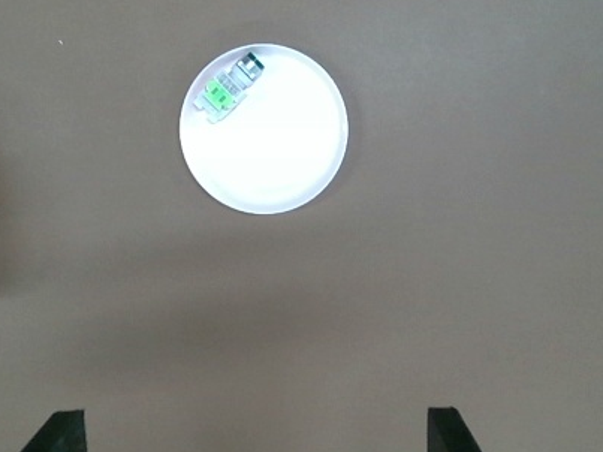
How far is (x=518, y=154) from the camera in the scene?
0.643 metres

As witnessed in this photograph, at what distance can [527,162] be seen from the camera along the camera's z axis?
0.645 m

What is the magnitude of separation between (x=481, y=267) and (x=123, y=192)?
0.420 meters

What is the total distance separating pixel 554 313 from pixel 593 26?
0.322m

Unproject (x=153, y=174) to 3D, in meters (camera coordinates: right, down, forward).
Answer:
(-0.170, -0.059, 0.661)

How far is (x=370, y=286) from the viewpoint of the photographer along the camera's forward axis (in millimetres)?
673

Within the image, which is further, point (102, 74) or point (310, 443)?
point (310, 443)

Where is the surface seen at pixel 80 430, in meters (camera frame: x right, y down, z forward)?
(-0.061, 0.056, 0.161)

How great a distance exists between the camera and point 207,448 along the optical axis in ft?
2.335

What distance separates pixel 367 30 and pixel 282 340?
1.201ft

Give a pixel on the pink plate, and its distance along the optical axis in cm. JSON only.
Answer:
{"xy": [279, 153], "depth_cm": 64.5}

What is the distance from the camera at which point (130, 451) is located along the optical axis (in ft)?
2.349

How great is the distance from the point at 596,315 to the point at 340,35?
0.432 metres

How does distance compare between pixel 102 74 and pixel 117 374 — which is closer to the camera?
pixel 102 74

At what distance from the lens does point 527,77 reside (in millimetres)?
630

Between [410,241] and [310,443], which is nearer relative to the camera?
[410,241]

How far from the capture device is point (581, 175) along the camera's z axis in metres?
0.645

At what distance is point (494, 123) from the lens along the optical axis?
63.9 cm
